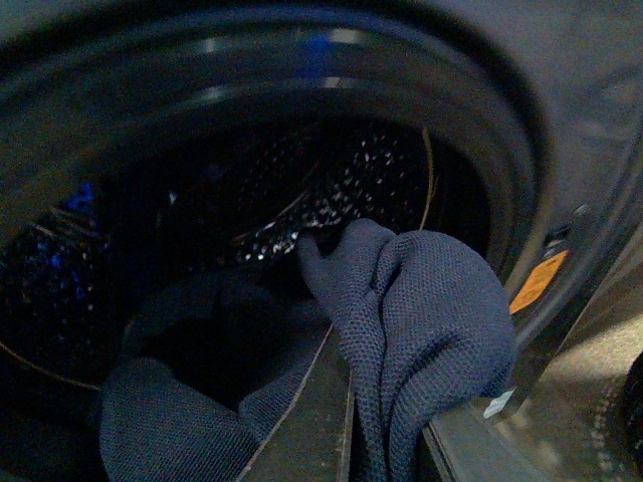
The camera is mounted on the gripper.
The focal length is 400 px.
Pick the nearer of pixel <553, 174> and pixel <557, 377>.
pixel <553, 174>
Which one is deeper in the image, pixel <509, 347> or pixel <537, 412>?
pixel <537, 412>
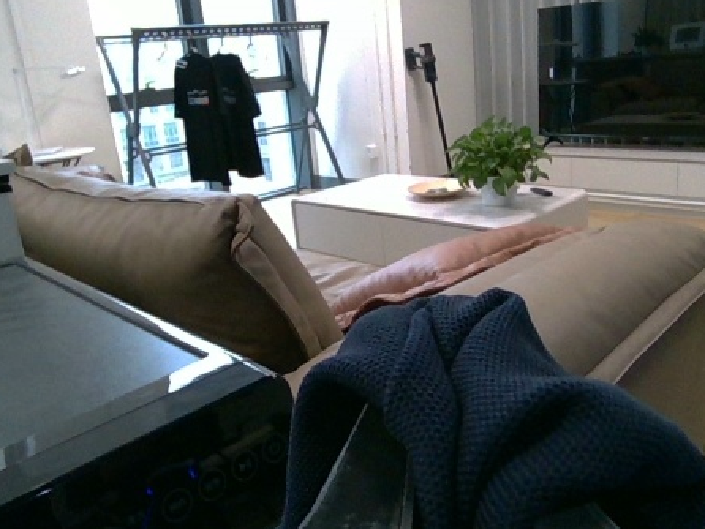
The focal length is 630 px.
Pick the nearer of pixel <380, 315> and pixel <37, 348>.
pixel <380, 315>
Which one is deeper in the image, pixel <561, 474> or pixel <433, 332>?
pixel <433, 332>
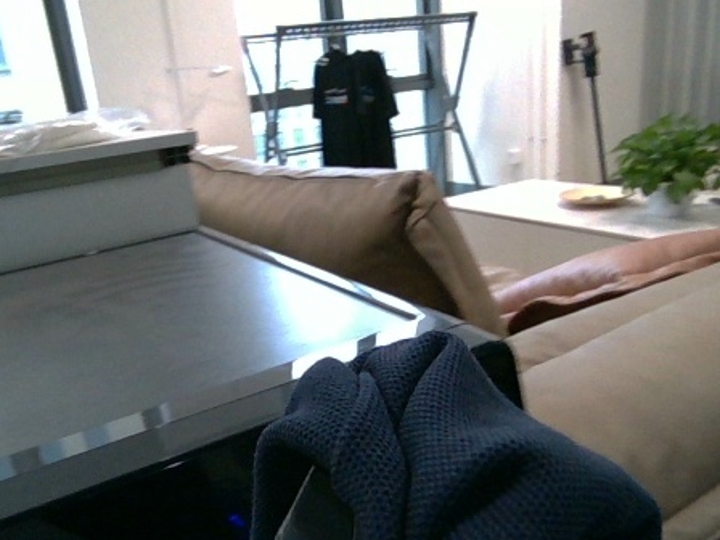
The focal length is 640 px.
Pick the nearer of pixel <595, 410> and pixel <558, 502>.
pixel <558, 502>
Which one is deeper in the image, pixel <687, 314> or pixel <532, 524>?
pixel <687, 314>
